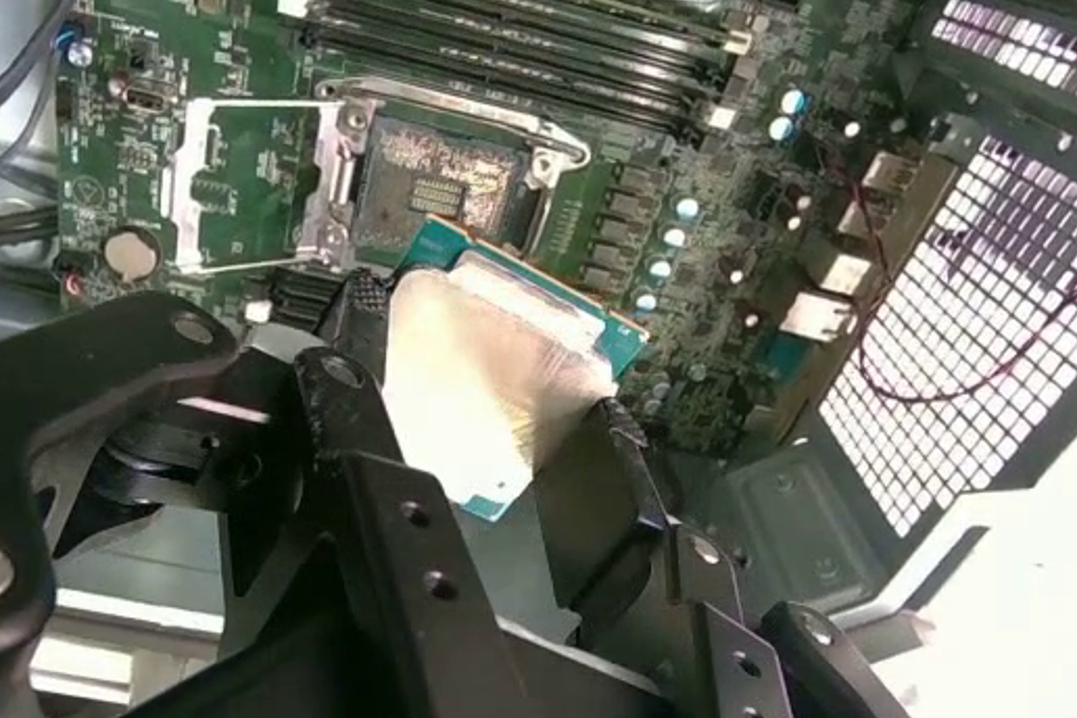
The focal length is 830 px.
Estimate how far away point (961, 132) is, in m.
0.270
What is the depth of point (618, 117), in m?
0.296
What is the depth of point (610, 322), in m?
0.150
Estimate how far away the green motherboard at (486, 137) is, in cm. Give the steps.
Actual size ~ 28.2 cm
Opposite edges: (80, 65), (846, 202)
Size in the image = sqrt((846 - 80)**2 + (202 - 65)**2) = 778 px
Depth = focal length * actual size / size in the image = 830 * 28.2 / 778 = 30.1 cm
